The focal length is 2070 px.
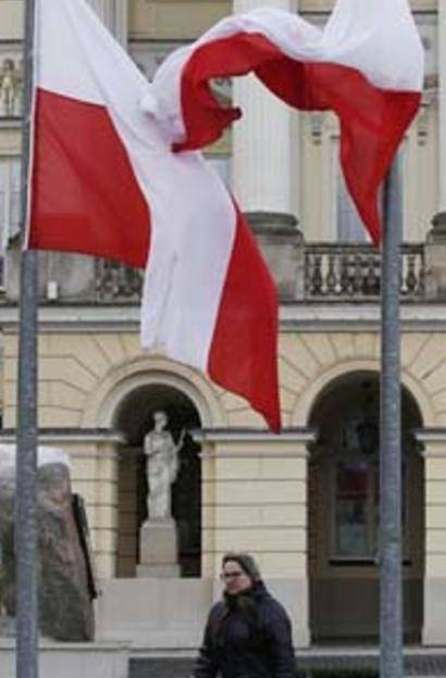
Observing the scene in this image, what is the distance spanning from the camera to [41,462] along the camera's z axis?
2508 cm

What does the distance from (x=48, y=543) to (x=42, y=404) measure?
11.8 metres

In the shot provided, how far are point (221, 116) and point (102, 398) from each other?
66.6 feet

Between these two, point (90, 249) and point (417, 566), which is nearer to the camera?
point (90, 249)

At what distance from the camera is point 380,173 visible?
16070 millimetres

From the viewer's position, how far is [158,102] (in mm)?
16339

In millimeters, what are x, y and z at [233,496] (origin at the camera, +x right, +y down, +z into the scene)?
(179, 2718, 35685)

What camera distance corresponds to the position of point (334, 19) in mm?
16650

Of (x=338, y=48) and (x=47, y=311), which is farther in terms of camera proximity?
(x=47, y=311)

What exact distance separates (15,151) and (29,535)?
24901 millimetres

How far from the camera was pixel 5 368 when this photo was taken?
122 feet

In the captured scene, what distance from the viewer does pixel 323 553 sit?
4045cm

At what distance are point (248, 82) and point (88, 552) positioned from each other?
46.3 ft

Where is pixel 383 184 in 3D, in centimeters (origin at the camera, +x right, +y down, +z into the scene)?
(134, -130, 1731)

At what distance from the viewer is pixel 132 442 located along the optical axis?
39.0 metres

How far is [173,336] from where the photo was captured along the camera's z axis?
53.0 feet

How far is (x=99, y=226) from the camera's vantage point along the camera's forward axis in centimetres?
1635

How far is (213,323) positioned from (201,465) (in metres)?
21.6

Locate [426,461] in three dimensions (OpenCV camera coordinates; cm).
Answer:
(356, 213, 3602)

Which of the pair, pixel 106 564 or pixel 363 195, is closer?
pixel 363 195

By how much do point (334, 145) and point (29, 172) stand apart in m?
25.1
